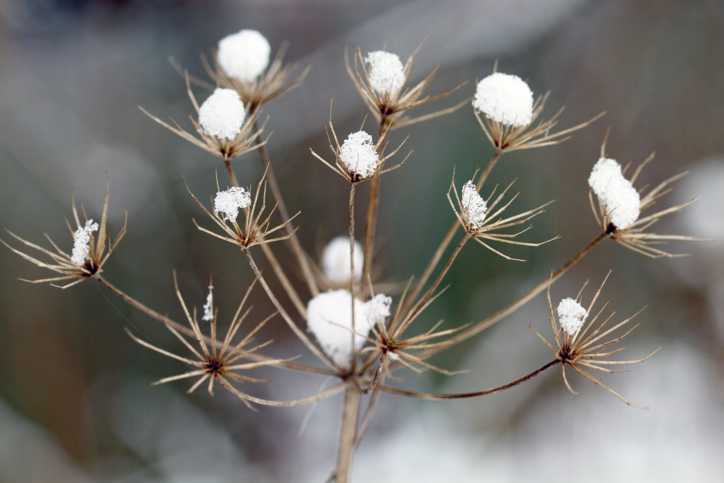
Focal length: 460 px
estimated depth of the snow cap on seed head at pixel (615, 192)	7.5 cm
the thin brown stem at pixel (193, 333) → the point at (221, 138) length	3.2 cm
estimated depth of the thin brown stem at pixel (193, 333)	7.5 cm
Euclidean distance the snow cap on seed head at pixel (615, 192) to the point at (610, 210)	0.3 cm
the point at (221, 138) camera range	7.4 cm
